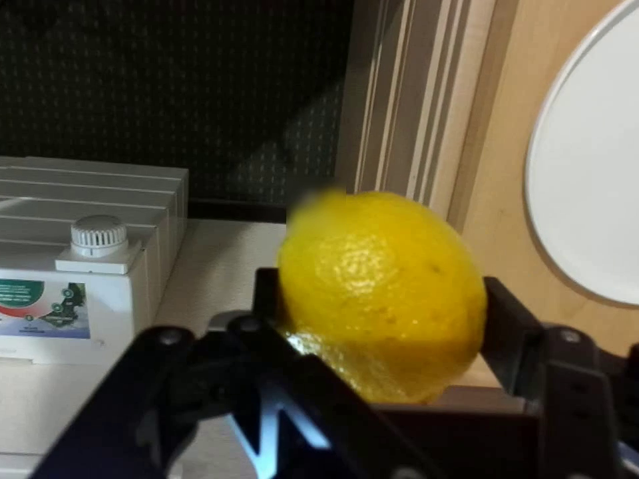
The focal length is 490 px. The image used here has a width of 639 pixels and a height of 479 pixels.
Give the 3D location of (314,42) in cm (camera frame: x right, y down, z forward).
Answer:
(-1.2, -42.0, 104.7)

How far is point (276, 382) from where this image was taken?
3.65 inches

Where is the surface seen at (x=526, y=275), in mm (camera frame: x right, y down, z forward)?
(175, 31, 426)

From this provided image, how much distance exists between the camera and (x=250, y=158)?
3.708ft

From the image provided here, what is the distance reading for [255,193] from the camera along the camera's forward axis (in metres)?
1.163

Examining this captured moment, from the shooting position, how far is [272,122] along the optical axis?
110.5cm

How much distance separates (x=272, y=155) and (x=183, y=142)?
206 mm

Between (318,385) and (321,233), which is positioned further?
(321,233)

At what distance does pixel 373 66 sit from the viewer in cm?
73.6

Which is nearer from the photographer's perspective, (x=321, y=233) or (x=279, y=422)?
(x=279, y=422)

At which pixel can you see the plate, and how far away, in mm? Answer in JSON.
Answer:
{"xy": [633, 159], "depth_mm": 385}

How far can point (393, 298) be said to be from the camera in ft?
0.442

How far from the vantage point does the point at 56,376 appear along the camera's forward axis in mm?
560

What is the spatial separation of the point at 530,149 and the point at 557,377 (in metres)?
0.307

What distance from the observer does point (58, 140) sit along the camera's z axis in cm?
108.0

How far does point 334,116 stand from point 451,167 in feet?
2.410

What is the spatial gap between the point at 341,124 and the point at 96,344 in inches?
27.75

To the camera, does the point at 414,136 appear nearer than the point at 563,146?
No
